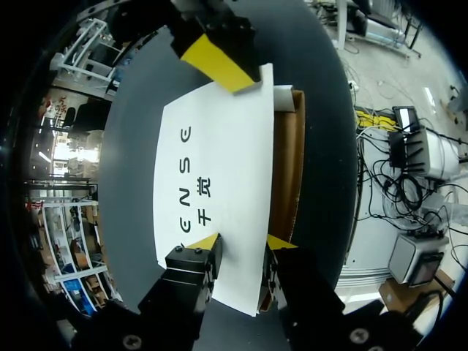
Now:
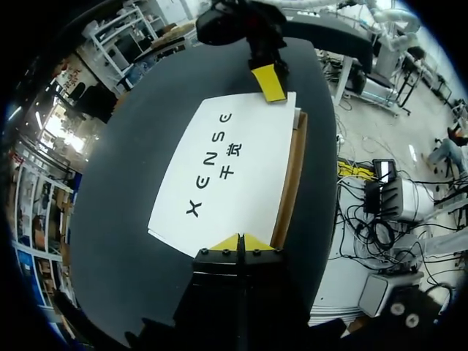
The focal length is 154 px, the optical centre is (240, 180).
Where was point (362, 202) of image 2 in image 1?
[387, 156]
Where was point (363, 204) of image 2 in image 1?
[389, 158]
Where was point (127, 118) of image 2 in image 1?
[116, 135]
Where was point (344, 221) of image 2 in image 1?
[370, 178]
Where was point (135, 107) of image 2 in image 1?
[120, 120]
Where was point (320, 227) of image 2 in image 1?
[329, 248]
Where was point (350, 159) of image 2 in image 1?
[368, 107]
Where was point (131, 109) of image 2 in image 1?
[117, 123]
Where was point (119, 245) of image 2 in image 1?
[145, 263]
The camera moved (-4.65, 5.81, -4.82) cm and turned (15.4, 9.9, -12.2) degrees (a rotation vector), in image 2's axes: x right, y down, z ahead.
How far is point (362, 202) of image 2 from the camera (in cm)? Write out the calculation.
Same point in image 1: (387, 156)
Lens distortion: too large to triangulate
Depth by eye ≈ 70.2 cm
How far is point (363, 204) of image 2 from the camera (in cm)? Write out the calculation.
Same point in image 1: (389, 158)
Lens distortion: too large to triangulate
Depth by eye ≈ 69.6 cm
